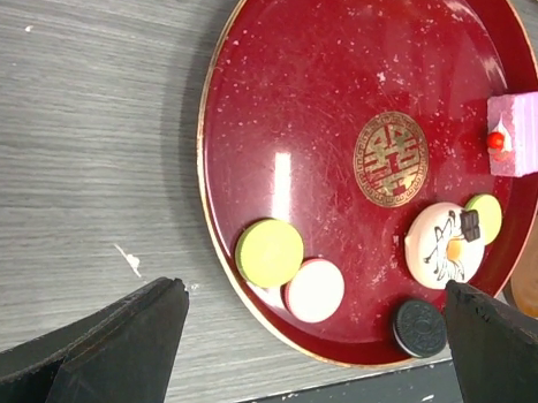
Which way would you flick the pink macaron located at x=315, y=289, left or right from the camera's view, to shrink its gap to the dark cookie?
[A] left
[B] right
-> B
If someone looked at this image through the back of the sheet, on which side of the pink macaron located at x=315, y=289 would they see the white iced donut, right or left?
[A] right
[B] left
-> B
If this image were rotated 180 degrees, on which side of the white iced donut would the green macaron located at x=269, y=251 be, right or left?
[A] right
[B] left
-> A
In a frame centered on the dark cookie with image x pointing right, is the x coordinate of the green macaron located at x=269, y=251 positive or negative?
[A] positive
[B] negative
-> B
